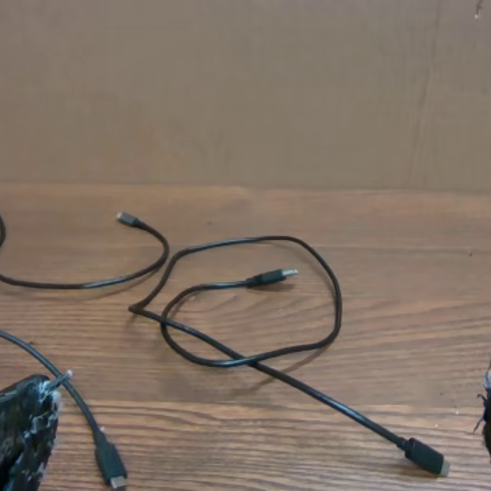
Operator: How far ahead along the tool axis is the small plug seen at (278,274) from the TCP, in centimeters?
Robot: Approx. 29.3 centimeters.
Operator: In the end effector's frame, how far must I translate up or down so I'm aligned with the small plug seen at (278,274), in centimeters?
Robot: 13.6 centimeters down.
